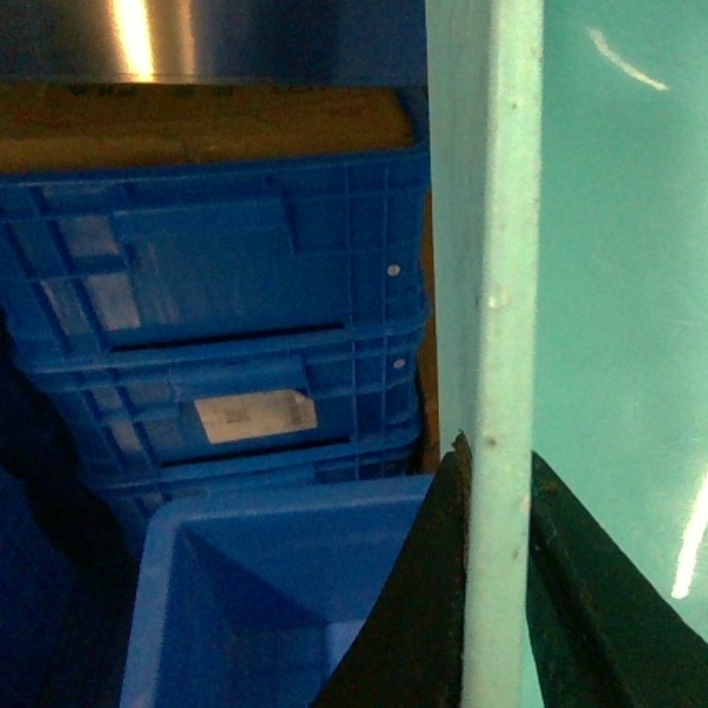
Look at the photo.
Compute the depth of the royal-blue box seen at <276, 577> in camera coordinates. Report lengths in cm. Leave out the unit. 45.4
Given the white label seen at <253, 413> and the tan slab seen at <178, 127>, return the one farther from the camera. white label
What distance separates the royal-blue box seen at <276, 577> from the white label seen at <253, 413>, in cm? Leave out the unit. 15.2
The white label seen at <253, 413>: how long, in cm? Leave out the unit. 9.2
